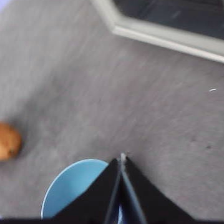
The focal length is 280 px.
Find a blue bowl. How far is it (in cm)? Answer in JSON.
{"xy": [71, 186], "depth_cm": 40.5}
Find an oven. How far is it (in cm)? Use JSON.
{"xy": [212, 12], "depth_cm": 35.8}
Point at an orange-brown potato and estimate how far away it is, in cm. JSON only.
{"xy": [0, 140], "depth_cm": 49.0}
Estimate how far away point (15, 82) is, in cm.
64.2
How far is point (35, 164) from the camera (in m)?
0.497
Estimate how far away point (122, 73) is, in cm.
52.8
